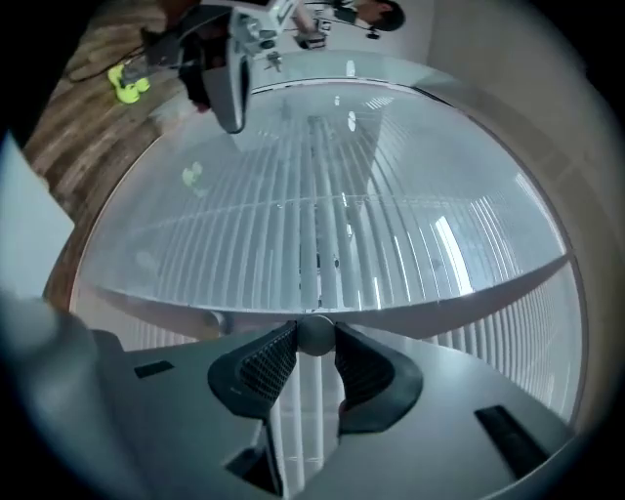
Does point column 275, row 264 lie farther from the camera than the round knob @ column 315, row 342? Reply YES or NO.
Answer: YES
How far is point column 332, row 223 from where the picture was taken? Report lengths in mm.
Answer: 190
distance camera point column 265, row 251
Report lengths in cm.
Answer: 17.7
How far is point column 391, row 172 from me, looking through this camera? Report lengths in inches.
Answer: 9.2
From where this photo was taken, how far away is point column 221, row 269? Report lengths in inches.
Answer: 6.6
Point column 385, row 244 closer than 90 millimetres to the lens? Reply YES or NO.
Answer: NO
